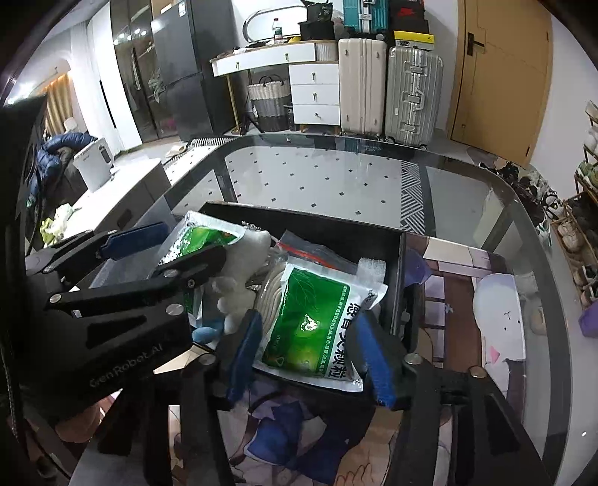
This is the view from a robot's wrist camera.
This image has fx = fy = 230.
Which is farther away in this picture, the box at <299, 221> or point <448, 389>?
The box at <299, 221>.
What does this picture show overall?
Black gripper jaws with blue tips reach toward a green and white packet in a black container on a glass table, with suitcases, a white desk and a door in the room behind.
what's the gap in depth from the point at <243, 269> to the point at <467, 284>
Roughly 56 millimeters.
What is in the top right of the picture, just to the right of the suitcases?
It is a light brown door with a dark handle.
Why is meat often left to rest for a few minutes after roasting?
Resting helps the meat keep more of its juices when it is cut.
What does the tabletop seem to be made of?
It seems to be made of clear glass.
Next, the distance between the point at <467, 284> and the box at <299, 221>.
Roughly 188 millimeters.
